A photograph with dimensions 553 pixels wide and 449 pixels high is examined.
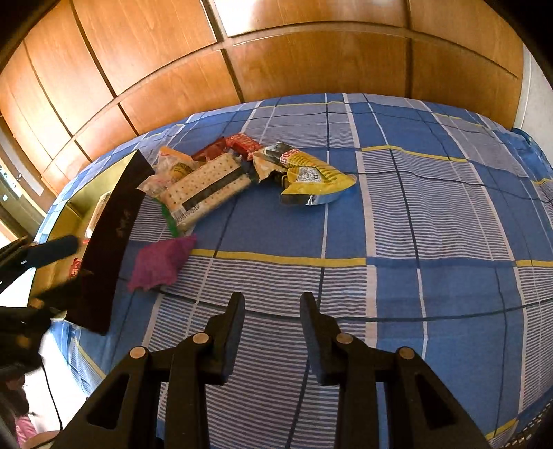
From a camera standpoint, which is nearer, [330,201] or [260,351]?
[260,351]

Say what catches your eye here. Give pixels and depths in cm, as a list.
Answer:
- blue checked cloth (432, 225): 15.3 cm
- yellow packet (311, 176): 17.9 cm
- purple packet (159, 263): 15.6 cm
- cracker pack (204, 190): 20.6 cm

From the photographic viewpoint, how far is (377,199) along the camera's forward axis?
0.602ft

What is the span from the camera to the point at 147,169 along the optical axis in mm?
285

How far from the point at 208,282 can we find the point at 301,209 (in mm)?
106

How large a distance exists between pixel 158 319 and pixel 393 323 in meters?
0.19

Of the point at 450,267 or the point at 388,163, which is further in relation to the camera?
the point at 388,163

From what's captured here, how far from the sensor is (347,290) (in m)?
0.14

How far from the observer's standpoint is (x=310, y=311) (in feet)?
0.32

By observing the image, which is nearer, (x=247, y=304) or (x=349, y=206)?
(x=247, y=304)

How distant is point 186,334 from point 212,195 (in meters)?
0.14

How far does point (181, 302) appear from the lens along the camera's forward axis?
0.17 m

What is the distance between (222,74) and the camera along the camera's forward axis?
0.37 m

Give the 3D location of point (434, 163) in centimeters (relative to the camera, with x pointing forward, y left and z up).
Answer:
(19.4, -20.1, 9.7)

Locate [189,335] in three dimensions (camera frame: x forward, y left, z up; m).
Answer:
(0.147, 0.065, -0.074)

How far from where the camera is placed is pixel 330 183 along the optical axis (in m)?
0.18

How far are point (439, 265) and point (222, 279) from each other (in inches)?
7.14

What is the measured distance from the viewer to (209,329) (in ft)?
0.27
